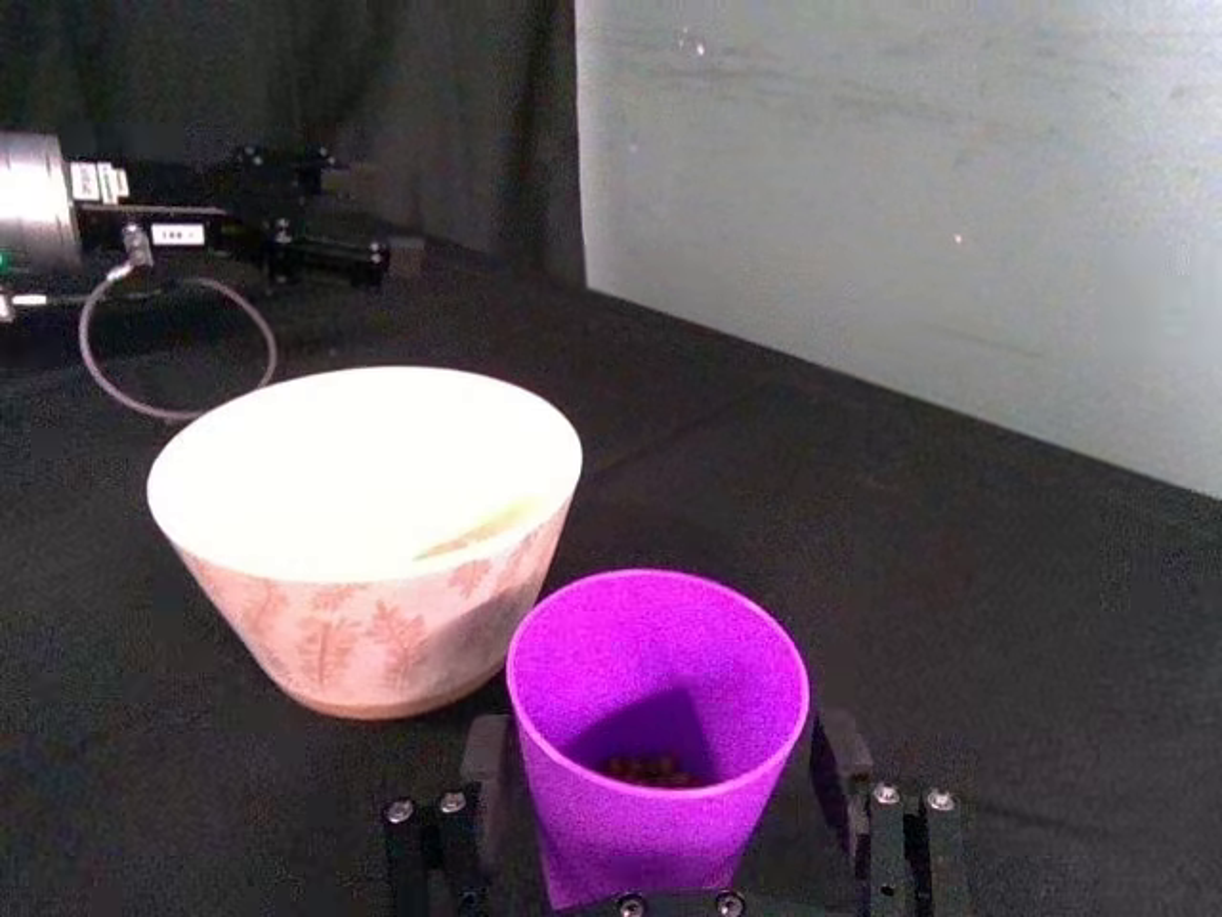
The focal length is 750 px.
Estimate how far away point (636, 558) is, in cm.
33.0
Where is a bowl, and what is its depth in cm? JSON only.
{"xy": [365, 633], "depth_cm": 20.1}
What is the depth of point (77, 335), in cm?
49.8
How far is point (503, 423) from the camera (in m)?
0.293
